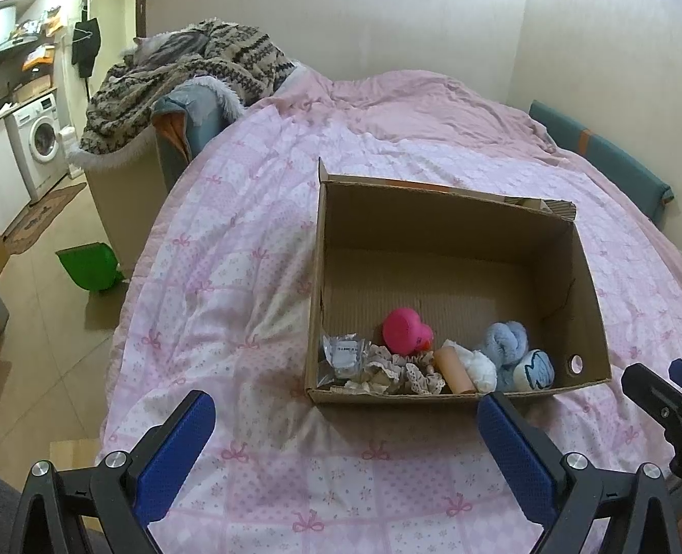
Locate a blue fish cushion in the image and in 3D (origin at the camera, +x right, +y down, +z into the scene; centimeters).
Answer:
(534,369), at (21.7, 10.1, 29.4)

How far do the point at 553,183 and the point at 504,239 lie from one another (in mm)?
736

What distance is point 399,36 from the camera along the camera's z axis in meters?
1.358

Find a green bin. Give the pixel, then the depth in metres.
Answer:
(89, 264), 0.944 metres

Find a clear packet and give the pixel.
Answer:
[345,356]

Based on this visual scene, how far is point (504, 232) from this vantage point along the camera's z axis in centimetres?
35.6

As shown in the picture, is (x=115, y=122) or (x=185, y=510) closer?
(x=185, y=510)

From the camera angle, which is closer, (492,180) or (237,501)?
(237,501)

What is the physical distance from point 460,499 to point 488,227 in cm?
30.4

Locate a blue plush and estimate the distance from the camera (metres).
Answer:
(506,344), 0.317 metres

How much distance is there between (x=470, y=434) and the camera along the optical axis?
0.911ft

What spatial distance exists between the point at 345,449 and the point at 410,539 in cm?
10.7

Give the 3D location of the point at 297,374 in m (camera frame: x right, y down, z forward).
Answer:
(-0.045, 0.099, 0.309)

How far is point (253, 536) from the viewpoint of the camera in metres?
0.190

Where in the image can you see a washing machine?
(43,139)

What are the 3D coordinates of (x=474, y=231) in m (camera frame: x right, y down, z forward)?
(0.162, -0.057, 0.360)

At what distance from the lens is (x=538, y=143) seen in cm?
113.5

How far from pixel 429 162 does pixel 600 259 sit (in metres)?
0.505

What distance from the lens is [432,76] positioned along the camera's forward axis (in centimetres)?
133.3

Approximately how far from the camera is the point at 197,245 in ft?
1.318

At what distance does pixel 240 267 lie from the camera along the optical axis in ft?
1.339

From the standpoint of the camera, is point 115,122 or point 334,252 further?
point 115,122

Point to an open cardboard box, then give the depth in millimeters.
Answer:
[452, 224], 351 millimeters
